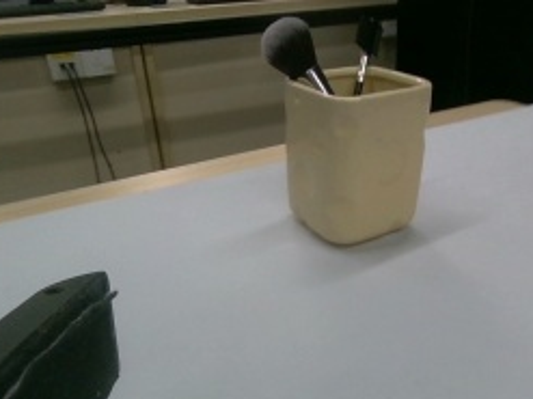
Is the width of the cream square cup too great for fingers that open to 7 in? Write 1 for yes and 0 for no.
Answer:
0
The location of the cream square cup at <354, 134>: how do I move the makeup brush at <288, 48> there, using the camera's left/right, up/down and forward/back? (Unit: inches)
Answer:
1.6 in right / 2.5 in down / 0.7 in back
